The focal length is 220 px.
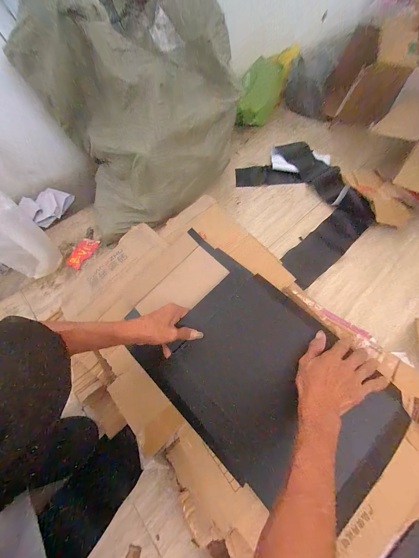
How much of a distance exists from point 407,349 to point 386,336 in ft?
0.154

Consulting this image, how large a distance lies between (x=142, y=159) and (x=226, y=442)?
0.708 meters

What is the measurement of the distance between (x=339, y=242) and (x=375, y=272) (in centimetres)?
12.9

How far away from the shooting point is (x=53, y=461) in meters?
0.427

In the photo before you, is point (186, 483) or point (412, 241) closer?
point (186, 483)

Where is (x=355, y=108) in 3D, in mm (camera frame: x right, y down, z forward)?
(567, -663, 846)

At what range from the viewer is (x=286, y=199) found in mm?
770

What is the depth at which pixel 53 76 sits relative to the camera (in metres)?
0.565

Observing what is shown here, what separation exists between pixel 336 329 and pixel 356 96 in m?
0.936

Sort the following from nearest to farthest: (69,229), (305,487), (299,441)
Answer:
1. (305,487)
2. (299,441)
3. (69,229)

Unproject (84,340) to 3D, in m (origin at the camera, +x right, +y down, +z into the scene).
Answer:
(-0.202, 0.099, 0.354)

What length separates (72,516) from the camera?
15.73 inches

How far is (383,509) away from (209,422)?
11.11 inches

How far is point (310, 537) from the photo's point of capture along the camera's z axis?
0.673 feet

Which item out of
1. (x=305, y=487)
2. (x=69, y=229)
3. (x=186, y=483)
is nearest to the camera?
(x=305, y=487)

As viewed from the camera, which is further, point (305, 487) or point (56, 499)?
point (56, 499)

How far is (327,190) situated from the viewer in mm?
750

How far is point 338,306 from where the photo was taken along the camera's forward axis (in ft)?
1.947

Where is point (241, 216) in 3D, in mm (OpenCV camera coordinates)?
(109, -212, 733)

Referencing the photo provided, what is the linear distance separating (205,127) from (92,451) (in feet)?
2.699

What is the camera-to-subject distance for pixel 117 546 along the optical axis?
39.4 centimetres

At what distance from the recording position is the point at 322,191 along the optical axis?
0.756m

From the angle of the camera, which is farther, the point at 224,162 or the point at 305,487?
the point at 224,162
